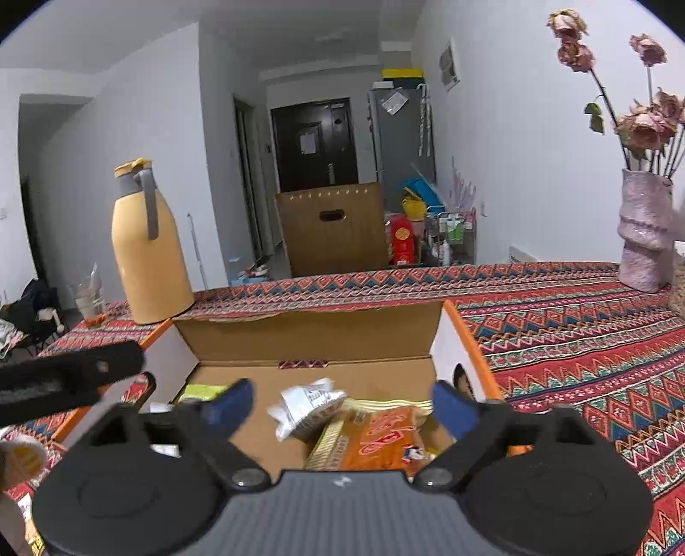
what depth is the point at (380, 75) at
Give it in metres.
It's 3.724 m away.

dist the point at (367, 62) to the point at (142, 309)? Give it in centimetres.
Somewhere around 450.8 cm.

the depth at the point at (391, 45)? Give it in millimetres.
It's about 2667 mm away.

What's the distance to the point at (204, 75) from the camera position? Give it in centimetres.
I'd estimate 207.7 cm.

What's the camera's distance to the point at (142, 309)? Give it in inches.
That's 20.6 in.

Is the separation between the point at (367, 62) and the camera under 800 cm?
Yep.

